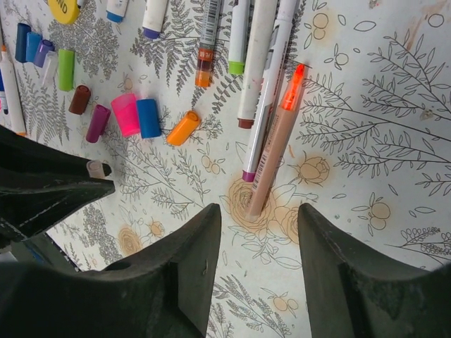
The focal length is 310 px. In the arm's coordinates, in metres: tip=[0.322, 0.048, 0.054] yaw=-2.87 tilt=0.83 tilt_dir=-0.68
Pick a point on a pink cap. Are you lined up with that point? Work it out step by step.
Pink cap: at (125, 102)
Where the gripper would land if lowered vertically: (303, 185)
Gap right in the image: about -0.156 m
Gap up in the image: about 0.052 m
Image right, in the arm's axes = (cos(yaw), sin(yaw)) = (cos(-2.87), sin(-2.87)) = (-0.963, -0.268)
Image up, in the arm's axes = (-sin(yaw), cos(yaw)) = (0.268, -0.963)
Move = gap right * image right + gap up * image up = -0.156 * (-0.963, -0.268) + 0.052 * (0.268, -0.963) = (0.164, -0.008) m
Target = tip + move = (0.322, 0.048) + (0.164, -0.008) = (0.486, 0.040) m
Distance to move = sqrt(0.164^2 + (-0.008)^2) = 0.164 m
Lined up (within 0.02 m)? 0.164 >= 0.02, so no
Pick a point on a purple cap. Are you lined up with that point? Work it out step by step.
Purple cap: at (100, 117)
Where the gripper would land if lowered vertically: (303, 185)
Gap right in the image: about -0.202 m
Gap up in the image: about 0.039 m
Image right, in the arm's axes = (cos(yaw), sin(yaw)) = (cos(-2.87), sin(-2.87)) = (-0.963, -0.268)
Image up, in the arm's axes = (-sin(yaw), cos(yaw)) = (0.268, -0.963)
Move = gap right * image right + gap up * image up = -0.202 * (-0.963, -0.268) + 0.039 * (0.268, -0.963) = (0.205, 0.017) m
Target = tip + move = (0.322, 0.048) + (0.205, 0.017) = (0.527, 0.065) m
Distance to move = sqrt(0.205^2 + 0.017^2) = 0.206 m
Lined up (within 0.02 m)? 0.206 >= 0.02, so no
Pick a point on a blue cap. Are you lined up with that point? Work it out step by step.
Blue cap: at (146, 105)
Where the gripper would land if lowered vertically: (303, 185)
Gap right in the image: about -0.132 m
Gap up in the image: about 0.049 m
Image right, in the arm's axes = (cos(yaw), sin(yaw)) = (cos(-2.87), sin(-2.87)) = (-0.963, -0.268)
Image up, in the arm's axes = (-sin(yaw), cos(yaw)) = (0.268, -0.963)
Move = gap right * image right + gap up * image up = -0.132 * (-0.963, -0.268) + 0.049 * (0.268, -0.963) = (0.140, -0.012) m
Target = tip + move = (0.322, 0.048) + (0.140, -0.012) = (0.462, 0.036) m
Distance to move = sqrt(0.140^2 + (-0.012)^2) = 0.141 m
Lined up (within 0.02 m)? 0.141 >= 0.02, so no
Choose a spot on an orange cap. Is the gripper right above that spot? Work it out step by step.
Orange cap: at (189, 122)
Where the gripper would land if lowered vertically: (303, 185)
Gap right in the image: about -0.087 m
Gap up in the image: about 0.037 m
Image right, in the arm's axes = (cos(yaw), sin(yaw)) = (cos(-2.87), sin(-2.87)) = (-0.963, -0.268)
Image up, in the arm's axes = (-sin(yaw), cos(yaw)) = (0.268, -0.963)
Move = gap right * image right + gap up * image up = -0.087 * (-0.963, -0.268) + 0.037 * (0.268, -0.963) = (0.094, -0.012) m
Target = tip + move = (0.322, 0.048) + (0.094, -0.012) = (0.416, 0.036) m
Distance to move = sqrt(0.094^2 + (-0.012)^2) = 0.095 m
Lined up (within 0.02 m)? 0.095 >= 0.02, so no
